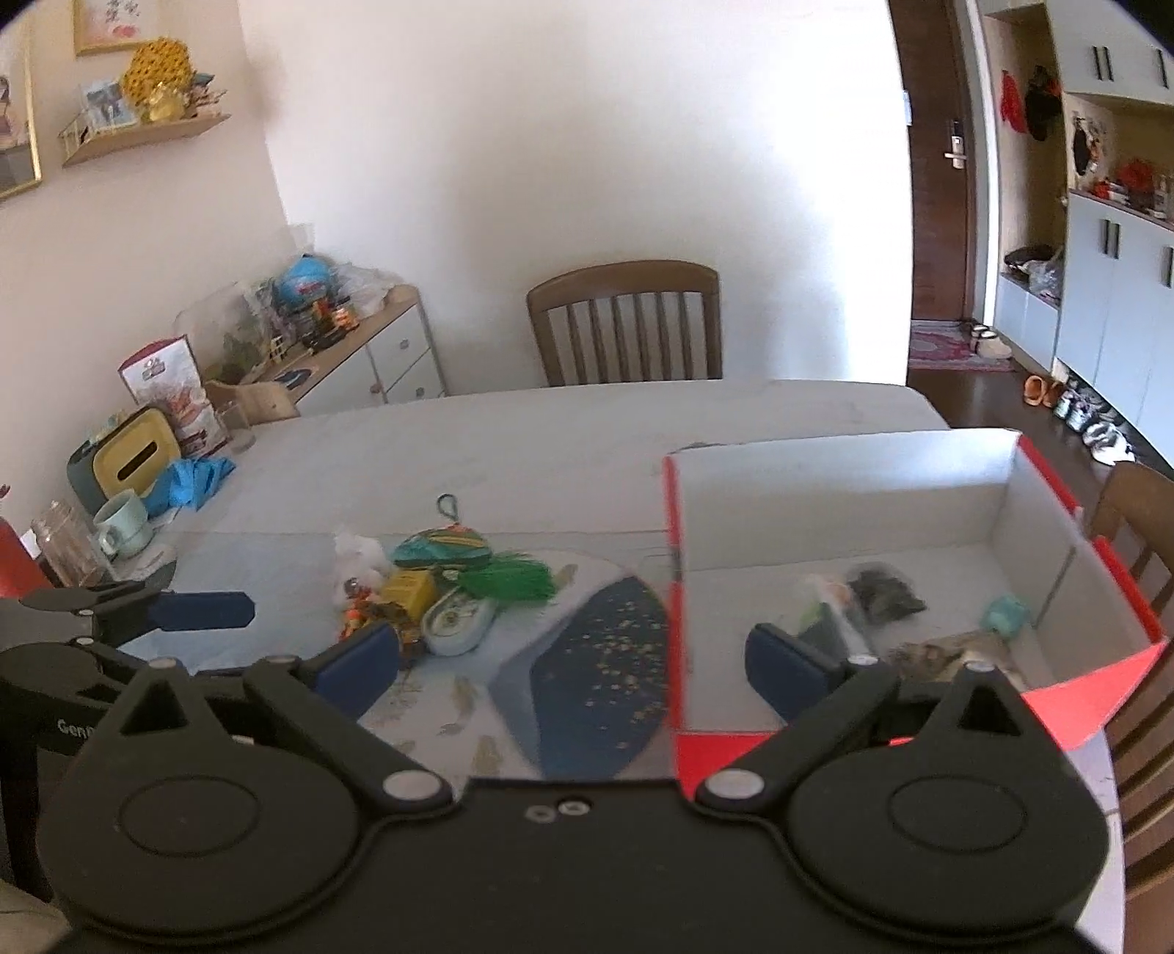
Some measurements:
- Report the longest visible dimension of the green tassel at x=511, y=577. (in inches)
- Best guess, 3.0 in.
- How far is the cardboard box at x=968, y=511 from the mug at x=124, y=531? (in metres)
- 0.978 m or so.
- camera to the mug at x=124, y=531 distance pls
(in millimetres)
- Around 582 mm.
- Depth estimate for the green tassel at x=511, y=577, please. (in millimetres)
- Depth: 432 mm.
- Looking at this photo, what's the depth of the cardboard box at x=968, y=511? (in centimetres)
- Somewhere near 34.9 cm.
